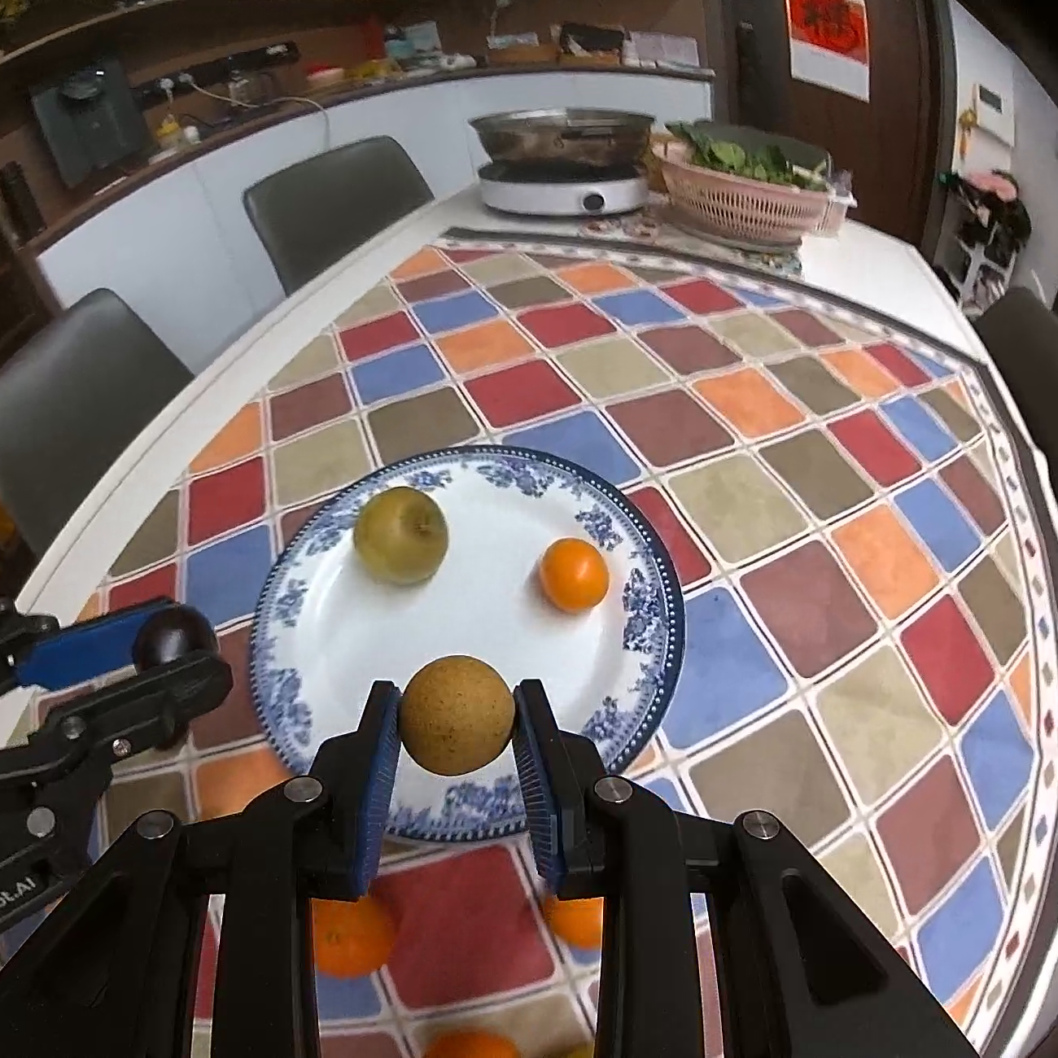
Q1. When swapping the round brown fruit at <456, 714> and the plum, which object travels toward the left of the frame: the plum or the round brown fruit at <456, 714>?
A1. the round brown fruit

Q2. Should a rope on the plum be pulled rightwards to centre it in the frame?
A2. yes

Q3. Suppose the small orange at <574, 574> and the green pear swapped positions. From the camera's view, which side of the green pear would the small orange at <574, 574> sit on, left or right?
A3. left

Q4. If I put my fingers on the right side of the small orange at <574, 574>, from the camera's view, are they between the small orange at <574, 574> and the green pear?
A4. no

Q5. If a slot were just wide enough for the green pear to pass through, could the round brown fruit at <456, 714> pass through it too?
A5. yes

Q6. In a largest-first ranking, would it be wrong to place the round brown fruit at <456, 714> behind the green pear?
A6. no

